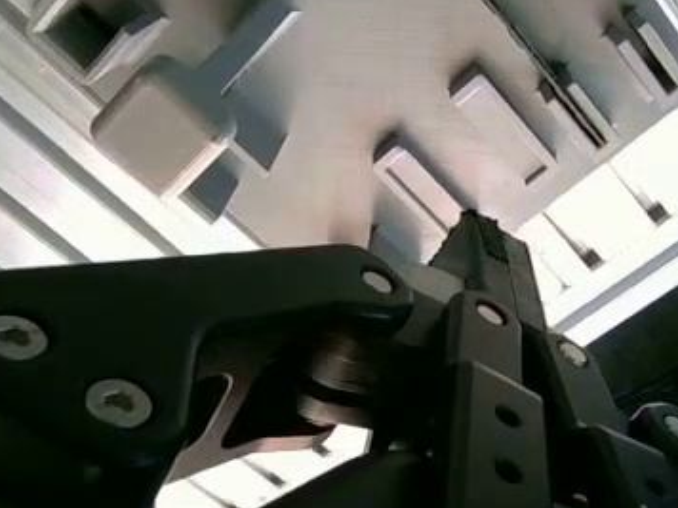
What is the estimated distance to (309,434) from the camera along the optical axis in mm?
122

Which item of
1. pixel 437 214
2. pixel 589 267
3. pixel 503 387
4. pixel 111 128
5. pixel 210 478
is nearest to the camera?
pixel 503 387

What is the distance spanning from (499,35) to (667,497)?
10.64 inches

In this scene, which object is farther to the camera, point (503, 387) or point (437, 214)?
point (437, 214)

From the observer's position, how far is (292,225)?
1.244 ft

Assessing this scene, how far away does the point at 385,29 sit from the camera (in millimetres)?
329

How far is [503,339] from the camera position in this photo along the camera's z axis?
0.378 ft

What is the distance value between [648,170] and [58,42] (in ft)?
0.86

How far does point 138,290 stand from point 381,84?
0.26 metres

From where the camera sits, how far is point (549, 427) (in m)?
0.11

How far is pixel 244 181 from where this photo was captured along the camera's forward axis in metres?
0.37

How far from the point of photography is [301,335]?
0.352 ft

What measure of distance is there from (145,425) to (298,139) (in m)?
0.29

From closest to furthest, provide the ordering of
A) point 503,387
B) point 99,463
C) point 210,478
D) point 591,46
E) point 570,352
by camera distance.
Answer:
1. point 99,463
2. point 503,387
3. point 570,352
4. point 591,46
5. point 210,478

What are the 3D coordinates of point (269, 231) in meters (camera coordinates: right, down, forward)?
(-0.033, -0.011, 0.382)

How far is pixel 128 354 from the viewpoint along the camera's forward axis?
86 millimetres

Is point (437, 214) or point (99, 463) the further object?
point (437, 214)

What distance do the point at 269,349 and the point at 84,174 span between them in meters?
0.31

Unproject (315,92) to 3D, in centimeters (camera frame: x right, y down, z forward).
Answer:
(-1.0, -7.2, 34.6)

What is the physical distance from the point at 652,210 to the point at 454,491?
32.3 cm

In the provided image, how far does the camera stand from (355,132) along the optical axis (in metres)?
0.35

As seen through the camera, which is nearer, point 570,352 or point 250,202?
point 570,352

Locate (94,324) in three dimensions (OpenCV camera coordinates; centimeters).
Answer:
(-2.7, 0.8, 8.8)
